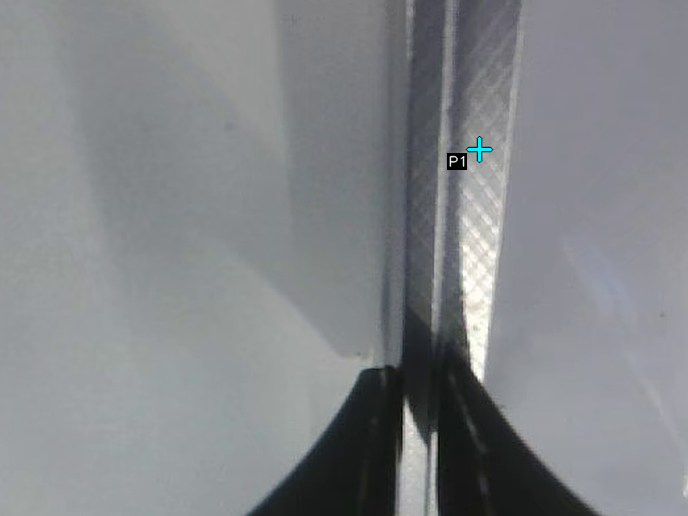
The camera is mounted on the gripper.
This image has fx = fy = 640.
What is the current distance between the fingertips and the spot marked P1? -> 2.0 inches
